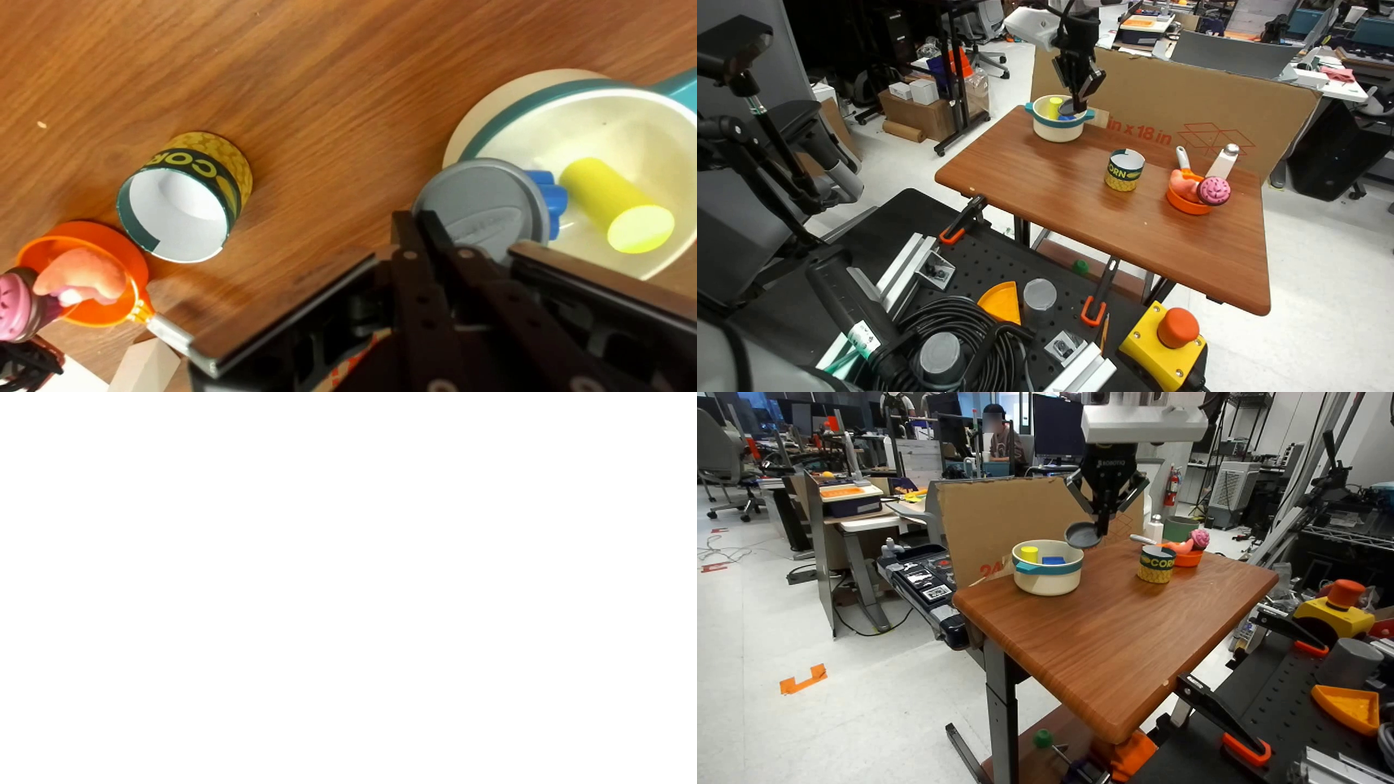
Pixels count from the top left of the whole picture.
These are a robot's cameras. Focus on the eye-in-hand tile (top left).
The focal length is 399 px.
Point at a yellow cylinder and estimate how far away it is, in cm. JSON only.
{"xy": [609, 201], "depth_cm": 21.6}
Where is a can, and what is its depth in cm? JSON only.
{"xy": [216, 160], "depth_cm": 23.8}
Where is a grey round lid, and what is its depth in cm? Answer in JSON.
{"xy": [484, 198], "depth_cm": 17.1}
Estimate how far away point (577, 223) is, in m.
0.243
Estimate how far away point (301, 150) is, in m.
0.261
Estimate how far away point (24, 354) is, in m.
1.185
